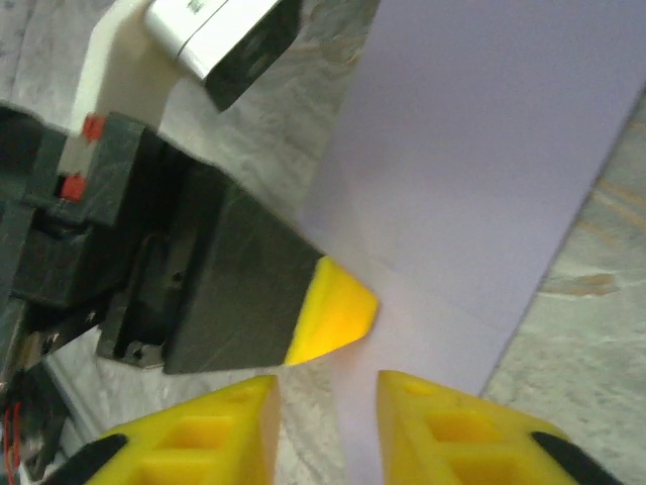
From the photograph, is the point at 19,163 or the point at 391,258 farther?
the point at 391,258

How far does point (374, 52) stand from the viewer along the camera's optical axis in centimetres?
15.8

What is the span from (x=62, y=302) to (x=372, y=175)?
109mm

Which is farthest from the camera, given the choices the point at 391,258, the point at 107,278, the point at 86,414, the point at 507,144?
the point at 86,414

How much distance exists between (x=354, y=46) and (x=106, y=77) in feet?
0.33

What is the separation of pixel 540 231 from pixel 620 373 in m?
0.04

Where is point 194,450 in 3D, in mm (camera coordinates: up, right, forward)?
(-32, -20, 60)

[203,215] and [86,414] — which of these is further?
[86,414]

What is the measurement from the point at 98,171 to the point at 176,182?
0.102 feet

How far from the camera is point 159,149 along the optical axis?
0.10m

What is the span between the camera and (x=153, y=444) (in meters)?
0.06

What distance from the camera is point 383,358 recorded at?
0.14 m

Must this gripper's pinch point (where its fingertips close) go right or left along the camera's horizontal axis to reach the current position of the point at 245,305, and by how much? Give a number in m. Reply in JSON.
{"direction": "left", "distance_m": 0.024}

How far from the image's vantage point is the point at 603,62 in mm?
109

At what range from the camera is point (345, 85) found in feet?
0.54

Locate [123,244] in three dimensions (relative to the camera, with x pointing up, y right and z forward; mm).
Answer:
(0, -53, 103)

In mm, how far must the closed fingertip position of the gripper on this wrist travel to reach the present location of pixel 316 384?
70

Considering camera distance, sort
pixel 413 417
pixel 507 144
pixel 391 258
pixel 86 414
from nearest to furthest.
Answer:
1. pixel 413 417
2. pixel 507 144
3. pixel 391 258
4. pixel 86 414

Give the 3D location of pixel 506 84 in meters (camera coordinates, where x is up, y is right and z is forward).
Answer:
(0.051, 0.058, 0.125)

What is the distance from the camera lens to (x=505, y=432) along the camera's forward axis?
0.06m

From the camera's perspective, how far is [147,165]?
0.311 feet

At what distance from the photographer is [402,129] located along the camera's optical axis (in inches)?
5.77

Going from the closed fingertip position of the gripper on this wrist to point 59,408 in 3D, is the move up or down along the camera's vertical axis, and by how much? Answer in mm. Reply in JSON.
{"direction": "down", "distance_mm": 94}

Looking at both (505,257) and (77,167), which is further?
(505,257)

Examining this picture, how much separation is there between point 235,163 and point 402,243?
0.347 feet

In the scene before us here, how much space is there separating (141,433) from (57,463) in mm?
335

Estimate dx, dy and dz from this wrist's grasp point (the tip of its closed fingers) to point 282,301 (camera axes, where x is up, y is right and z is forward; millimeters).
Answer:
(18, -13, 22)
